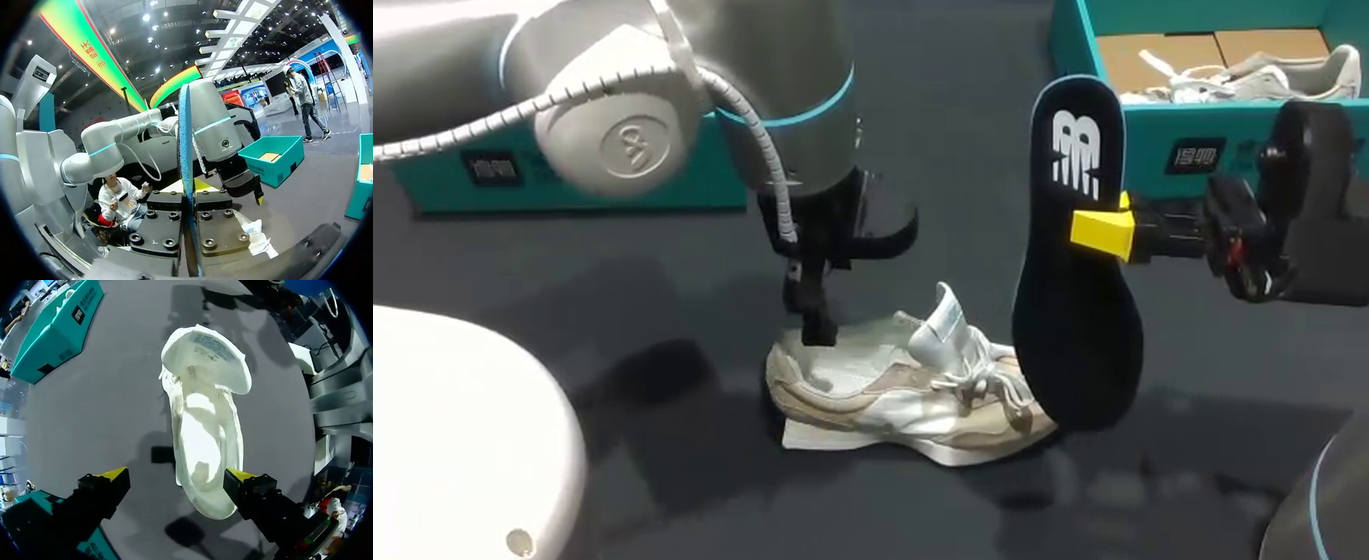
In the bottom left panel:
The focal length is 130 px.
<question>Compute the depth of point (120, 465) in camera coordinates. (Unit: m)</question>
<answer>It's 0.214 meters away.</answer>
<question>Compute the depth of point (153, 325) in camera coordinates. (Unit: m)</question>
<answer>It's 0.249 meters away.</answer>
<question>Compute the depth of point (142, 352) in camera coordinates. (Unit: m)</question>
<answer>It's 0.240 meters away.</answer>
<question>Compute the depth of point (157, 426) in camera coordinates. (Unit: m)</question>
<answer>It's 0.225 meters away.</answer>
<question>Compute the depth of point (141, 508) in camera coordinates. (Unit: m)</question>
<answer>It's 0.205 meters away.</answer>
